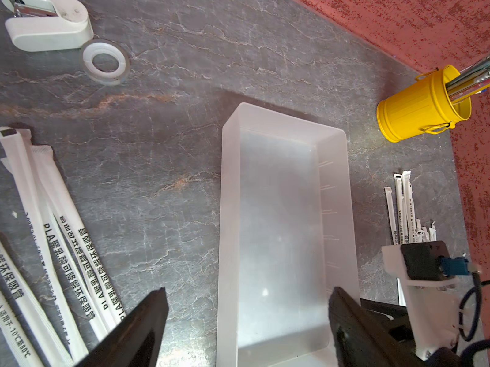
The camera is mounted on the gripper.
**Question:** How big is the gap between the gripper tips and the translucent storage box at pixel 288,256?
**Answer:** about 20.6 centimeters

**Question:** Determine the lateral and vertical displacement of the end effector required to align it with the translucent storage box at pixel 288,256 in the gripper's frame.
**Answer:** right 5.9 centimeters, down 12.9 centimeters

